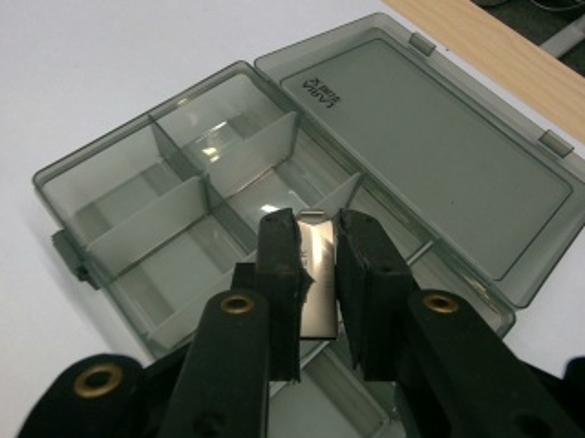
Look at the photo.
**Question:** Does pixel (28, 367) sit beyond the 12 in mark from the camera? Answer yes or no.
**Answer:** No.

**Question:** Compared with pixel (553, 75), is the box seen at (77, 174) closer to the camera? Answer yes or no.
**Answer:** Yes.

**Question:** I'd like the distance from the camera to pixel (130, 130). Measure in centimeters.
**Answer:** 20.4 cm.

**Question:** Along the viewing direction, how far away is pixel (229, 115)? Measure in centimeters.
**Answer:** 25.3 cm.

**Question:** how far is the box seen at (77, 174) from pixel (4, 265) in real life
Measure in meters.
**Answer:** 0.063 m.

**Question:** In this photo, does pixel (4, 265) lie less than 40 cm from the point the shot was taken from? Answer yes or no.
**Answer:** Yes.

